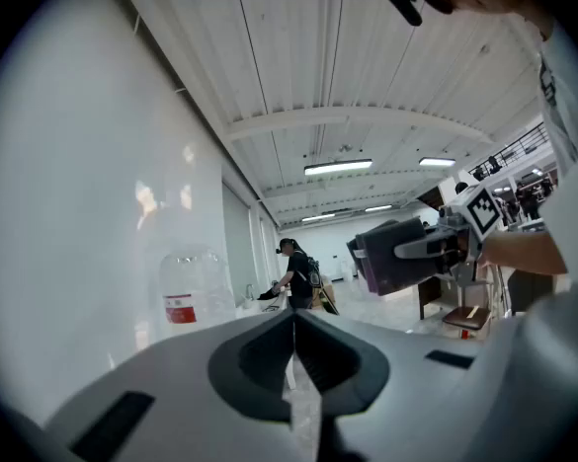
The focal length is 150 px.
Input: Determine whether point (212, 121) is positioned farther from the camera than point (223, 169). (Y/N)
Output: N
Input: Checking: how far is point (184, 236) from my camera right now?
Output: 93 cm
Input: Of point (214, 299) and point (318, 104), which has the smaller depth?
Output: point (214, 299)
Input: Which is further off, point (266, 153) or point (286, 177)?
Output: point (286, 177)
